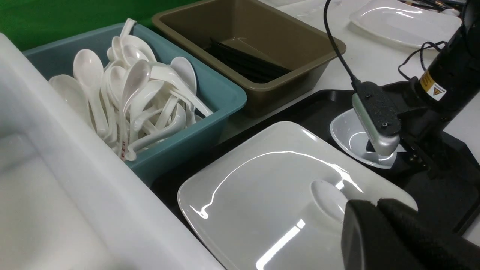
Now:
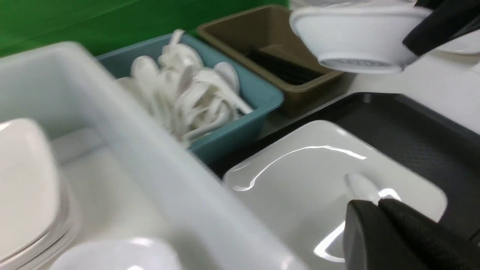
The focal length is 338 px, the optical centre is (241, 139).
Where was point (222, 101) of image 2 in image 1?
[178, 101]
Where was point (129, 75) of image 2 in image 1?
[69, 71]
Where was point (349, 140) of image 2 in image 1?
[314, 143]
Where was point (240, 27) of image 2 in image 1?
[200, 18]
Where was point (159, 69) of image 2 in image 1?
[105, 64]
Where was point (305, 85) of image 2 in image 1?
[271, 83]
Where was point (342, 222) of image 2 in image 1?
[309, 236]
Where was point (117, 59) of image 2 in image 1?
[58, 51]
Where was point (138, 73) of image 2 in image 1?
[79, 69]
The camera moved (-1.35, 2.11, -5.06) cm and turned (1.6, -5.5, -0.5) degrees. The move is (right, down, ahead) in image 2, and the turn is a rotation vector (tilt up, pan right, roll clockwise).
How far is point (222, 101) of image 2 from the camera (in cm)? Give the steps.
In image 1: (178, 101)
Lens distortion: small
Without the rotation = (178, 101) rotated by (-1.6, 5.5, 0.5) degrees = (211, 111)
Parallax in x = 211 - 222 = -11 px
Pixels from centre = 211 - 241 = -30 px
Depth = (focal length * move right - pixels from centre * move ahead) / parallax = (338 * (-1.35) - (-30) * (-5.06)) / (-11) = (-456.3 - 151.8) / (-11) = -608.1 / (-11) = 55.3 cm
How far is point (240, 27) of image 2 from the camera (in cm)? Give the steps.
In image 1: (200, 18)
Lens distortion: small
Without the rotation = (200, 18) rotated by (-1.6, 5.5, 0.5) degrees = (234, 29)
Parallax in x = 234 - 240 = -6 px, too small to triangulate
Estimated depth: about 75.5 cm
